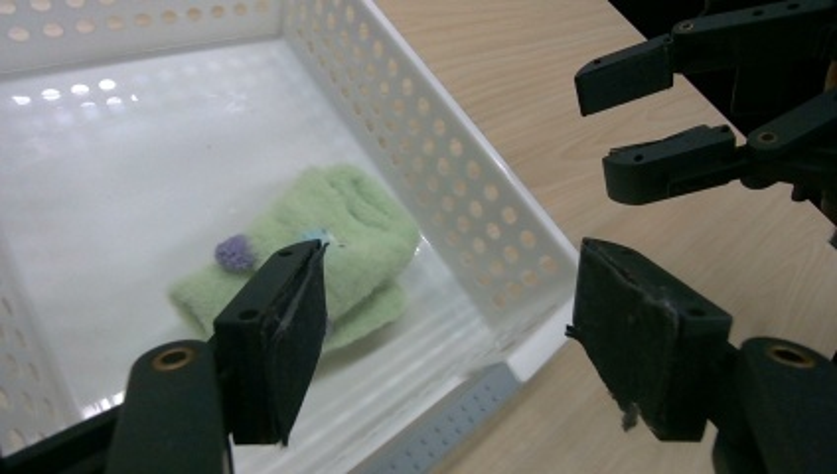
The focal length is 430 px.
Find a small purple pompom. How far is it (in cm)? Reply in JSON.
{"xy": [235, 253], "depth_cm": 18.2}
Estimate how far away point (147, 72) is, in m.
0.265
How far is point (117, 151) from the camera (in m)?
0.235
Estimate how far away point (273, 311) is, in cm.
7.0
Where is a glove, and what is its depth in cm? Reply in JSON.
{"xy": [336, 245], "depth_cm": 19.7}
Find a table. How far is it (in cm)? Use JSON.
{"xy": [514, 60], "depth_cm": 40.9}
